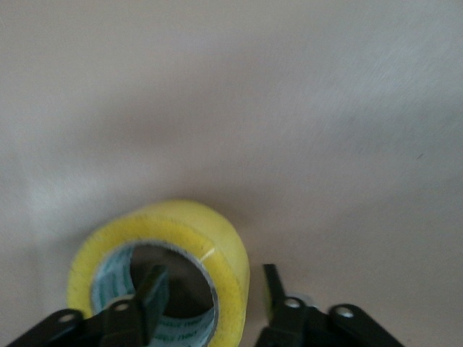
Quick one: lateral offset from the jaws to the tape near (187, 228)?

Left: 0.013 meters.

